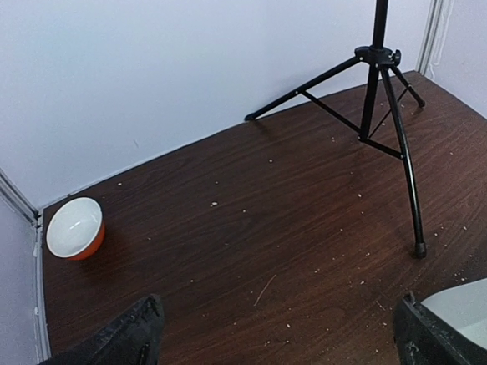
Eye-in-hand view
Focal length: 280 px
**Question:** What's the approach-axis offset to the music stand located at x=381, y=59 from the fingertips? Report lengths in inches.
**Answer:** 14.5

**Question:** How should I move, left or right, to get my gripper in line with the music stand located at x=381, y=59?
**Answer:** right

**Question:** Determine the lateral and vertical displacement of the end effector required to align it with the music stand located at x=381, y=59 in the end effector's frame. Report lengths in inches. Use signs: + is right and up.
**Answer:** 6.2, 3.2

